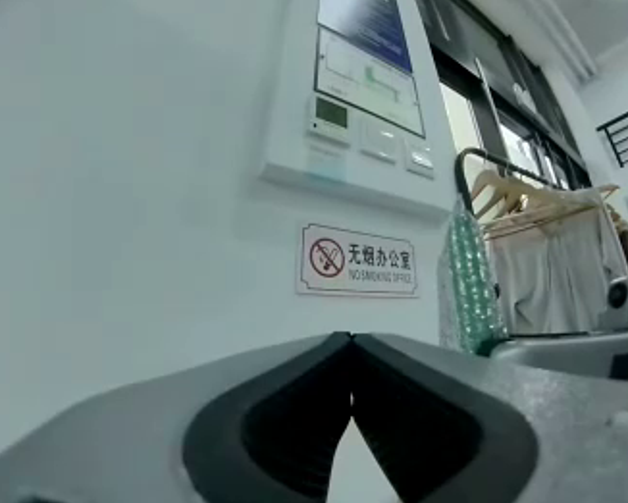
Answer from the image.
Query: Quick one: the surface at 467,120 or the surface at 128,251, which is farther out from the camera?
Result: the surface at 467,120
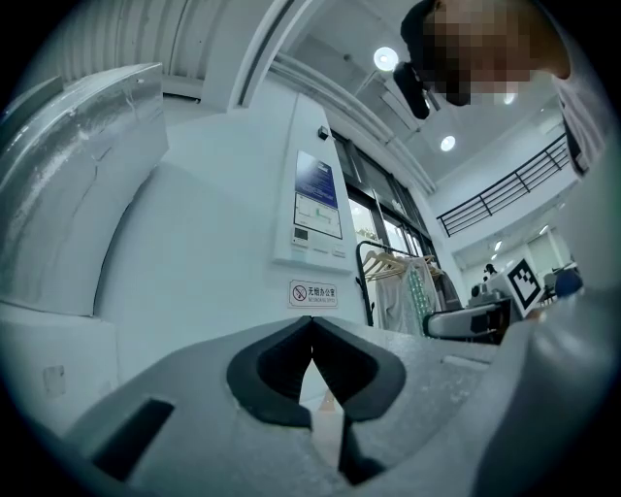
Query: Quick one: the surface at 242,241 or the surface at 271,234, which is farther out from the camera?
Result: the surface at 271,234
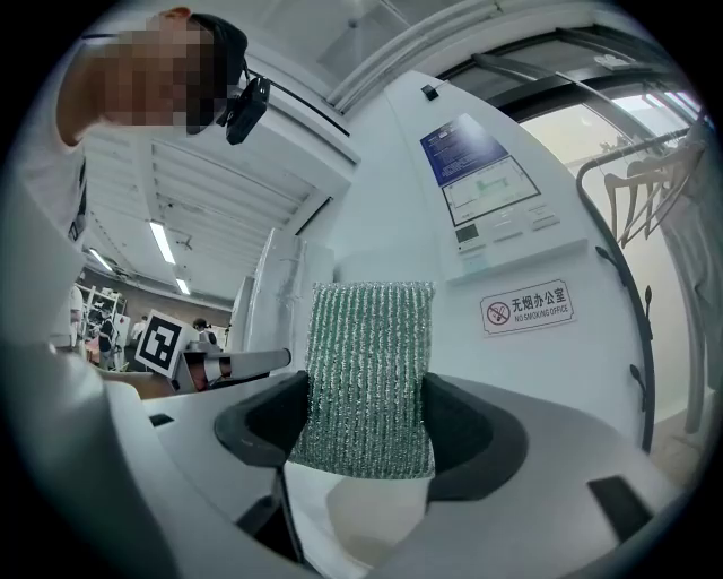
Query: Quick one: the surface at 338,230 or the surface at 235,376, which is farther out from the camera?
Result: the surface at 338,230
